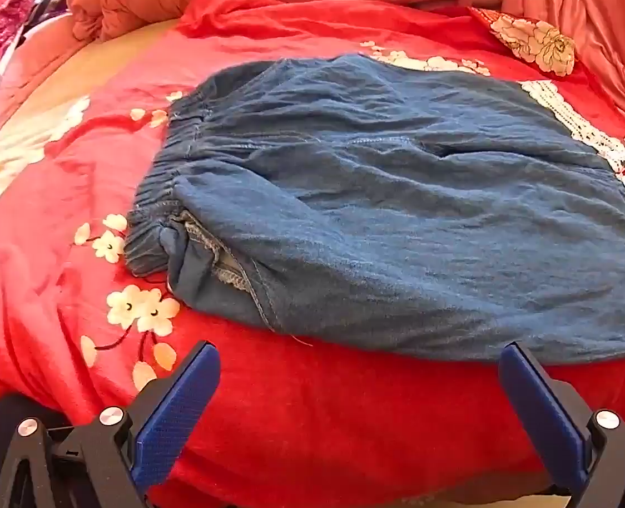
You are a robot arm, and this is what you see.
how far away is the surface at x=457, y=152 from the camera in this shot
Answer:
Around 25.3 cm
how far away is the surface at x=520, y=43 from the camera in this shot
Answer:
Around 43.3 cm
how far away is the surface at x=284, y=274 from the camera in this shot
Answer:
Around 15.7 cm
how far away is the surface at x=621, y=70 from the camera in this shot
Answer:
Around 37.7 cm
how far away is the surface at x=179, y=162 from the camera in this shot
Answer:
Around 23.1 cm
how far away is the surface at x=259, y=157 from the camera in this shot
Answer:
Around 23.4 cm
